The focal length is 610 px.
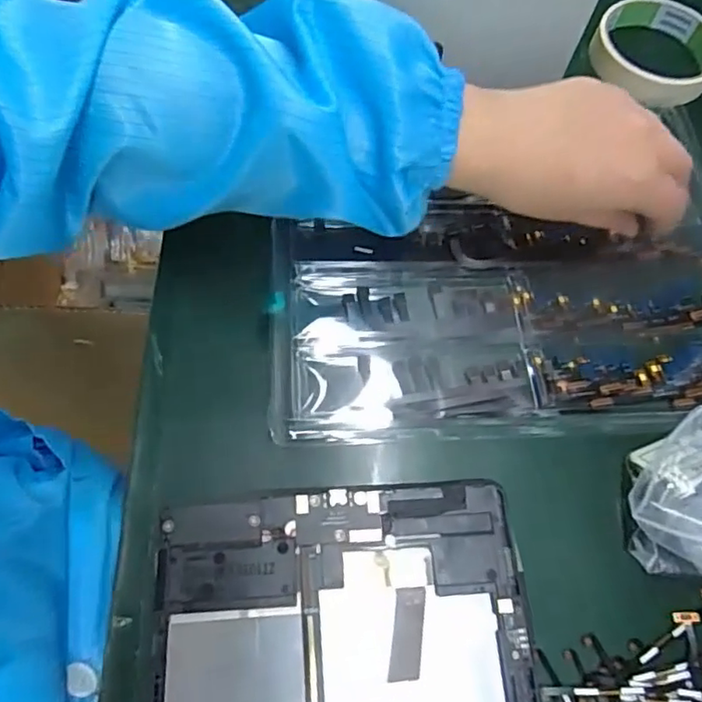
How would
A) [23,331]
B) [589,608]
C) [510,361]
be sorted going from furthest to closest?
1. [23,331]
2. [510,361]
3. [589,608]

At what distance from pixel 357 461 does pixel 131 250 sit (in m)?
0.625

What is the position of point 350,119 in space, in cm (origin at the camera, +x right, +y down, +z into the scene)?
(0.0, -10.6, 27.2)

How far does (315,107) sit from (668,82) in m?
0.284

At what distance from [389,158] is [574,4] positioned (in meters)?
0.171

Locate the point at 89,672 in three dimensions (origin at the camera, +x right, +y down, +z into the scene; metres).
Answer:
(-0.147, 0.180, 0.348)

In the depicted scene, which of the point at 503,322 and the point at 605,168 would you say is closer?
the point at 605,168

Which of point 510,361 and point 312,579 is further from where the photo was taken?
point 510,361

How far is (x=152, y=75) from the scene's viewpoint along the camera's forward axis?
0.248 m

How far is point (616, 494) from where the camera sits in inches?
11.98

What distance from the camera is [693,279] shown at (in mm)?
351

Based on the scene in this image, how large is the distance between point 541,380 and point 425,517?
4.03 inches

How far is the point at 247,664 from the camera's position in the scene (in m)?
0.248

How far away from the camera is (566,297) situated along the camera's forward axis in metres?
0.345

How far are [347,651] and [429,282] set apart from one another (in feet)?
0.616

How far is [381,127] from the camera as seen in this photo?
268mm

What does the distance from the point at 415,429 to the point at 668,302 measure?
0.553 feet

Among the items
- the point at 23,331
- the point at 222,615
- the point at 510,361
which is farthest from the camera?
the point at 23,331

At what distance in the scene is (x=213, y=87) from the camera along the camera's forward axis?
25.3 centimetres

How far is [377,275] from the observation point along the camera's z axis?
337 mm

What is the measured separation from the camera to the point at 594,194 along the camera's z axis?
0.292m

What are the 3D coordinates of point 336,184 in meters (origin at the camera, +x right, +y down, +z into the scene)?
(-0.007, -0.076, 0.274)
